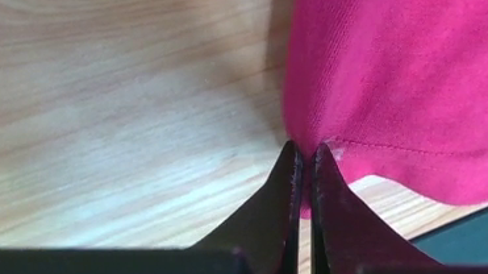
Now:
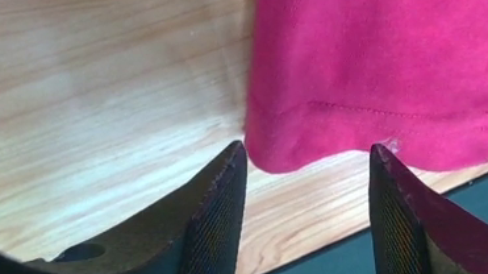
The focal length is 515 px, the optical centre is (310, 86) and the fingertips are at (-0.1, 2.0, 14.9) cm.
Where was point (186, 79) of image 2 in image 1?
[201, 111]
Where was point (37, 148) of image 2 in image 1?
[40, 180]
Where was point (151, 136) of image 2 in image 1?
[164, 167]
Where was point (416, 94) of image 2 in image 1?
[444, 131]
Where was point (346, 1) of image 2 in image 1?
[379, 34]
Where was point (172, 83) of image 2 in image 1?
[187, 115]
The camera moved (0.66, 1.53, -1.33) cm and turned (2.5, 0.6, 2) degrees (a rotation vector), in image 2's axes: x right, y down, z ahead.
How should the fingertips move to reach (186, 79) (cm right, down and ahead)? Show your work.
Match in image 1: (201, 111)
Lens distortion: small
Corrected for the turn = (201, 111) rotated by (-2.5, -0.6, -2) degrees = (196, 138)
Disparity in y = 138 - 79 = 59 px
Pixels from centre = 138 - 86 = 52 px
Depth = (focal length * move down - pixels from centre * move ahead) / disparity = (515 * 1.53 - 52 * (-1.33)) / 59 = (787.95 - (-69.16)) / 59 = 857.11 / 59 = 14.5 cm
Right of the camera = (x - centre x) * depth / focal length = (186 - 310) * 14.5 / 515 = -3.5 cm
Down from the camera = (y - centre y) * depth / focal length = (79 - 86) * 14.5 / 515 = -0.2 cm
From the fingertips = (right, down, depth) - fingertips = (-3.5, -0.2, 14.5) - (-0.1, 2.0, 14.9) = (-3.4, -2.2, -0.4) cm
Would the fingertips close on that exact spot? maybe
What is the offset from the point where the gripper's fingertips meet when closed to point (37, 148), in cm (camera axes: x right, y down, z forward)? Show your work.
Match in image 1: (40, 180)
Lens distortion: small
Corrected for the turn = (40, 180) rotated by (-2.5, -0.6, -2) degrees = (34, 214)
Disparity in y = 214 - 148 = 66 px
Pixels from centre = 214 - 86 = 128 px
Depth = (focal length * move down - pixels from centre * move ahead) / disparity = (515 * 1.53 - 128 * (-1.33)) / 66 = (787.95 - (-170.24)) / 66 = 958.19 / 66 = 14.5 cm
Right of the camera = (x - centre x) * depth / focal length = (37 - 310) * 14.5 / 515 = -7.7 cm
Down from the camera = (y - centre y) * depth / focal length = (148 - 86) * 14.5 / 515 = 1.7 cm
From the fingertips = (right, down, depth) - fingertips = (-7.7, 1.7, 14.5) - (-0.1, 2.0, 14.9) = (-7.6, -0.3, -0.4) cm
Would the fingertips close on that exact spot? no
